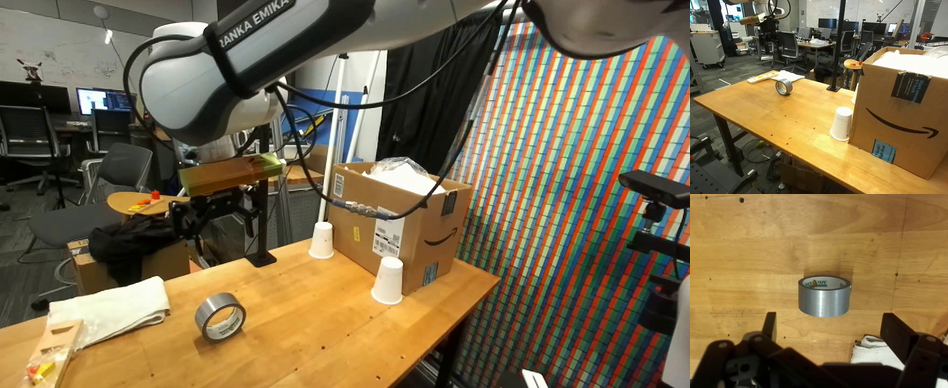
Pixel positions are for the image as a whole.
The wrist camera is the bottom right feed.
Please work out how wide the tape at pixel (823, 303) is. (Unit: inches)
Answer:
approximately 3.5 in
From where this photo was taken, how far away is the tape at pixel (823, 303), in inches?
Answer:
approximately 12.8 in
